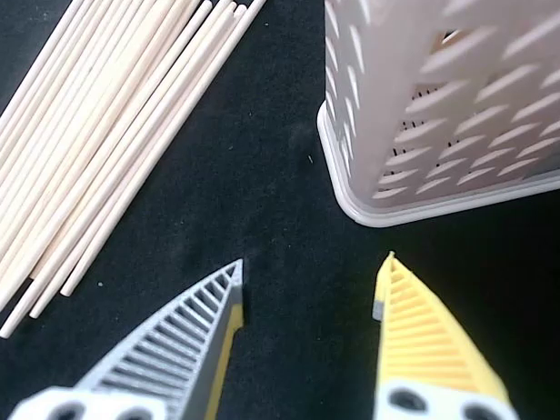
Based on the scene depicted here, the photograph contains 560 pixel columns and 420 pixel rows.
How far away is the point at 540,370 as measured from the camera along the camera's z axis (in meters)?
0.16

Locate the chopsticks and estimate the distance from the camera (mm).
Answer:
[105, 127], 212 mm

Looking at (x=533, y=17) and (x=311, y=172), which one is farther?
(x=311, y=172)

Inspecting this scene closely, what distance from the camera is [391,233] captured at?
183mm

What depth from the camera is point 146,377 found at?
0.275ft

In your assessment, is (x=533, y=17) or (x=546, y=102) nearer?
(x=533, y=17)

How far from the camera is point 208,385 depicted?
0.302 ft

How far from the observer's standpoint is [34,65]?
231 millimetres

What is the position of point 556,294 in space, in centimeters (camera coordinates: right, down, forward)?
(11.1, 3.4, 17.0)

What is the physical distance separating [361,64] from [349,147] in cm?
5.4

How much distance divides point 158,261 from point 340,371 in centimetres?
9.2

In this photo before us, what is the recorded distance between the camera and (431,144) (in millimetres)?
126

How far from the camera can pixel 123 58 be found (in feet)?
0.73

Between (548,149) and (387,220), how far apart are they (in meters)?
0.06

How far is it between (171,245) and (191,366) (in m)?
0.11

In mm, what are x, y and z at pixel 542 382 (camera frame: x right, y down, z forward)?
(100, 66, 161)

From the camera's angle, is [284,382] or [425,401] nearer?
[425,401]

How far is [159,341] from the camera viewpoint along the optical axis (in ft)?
0.30
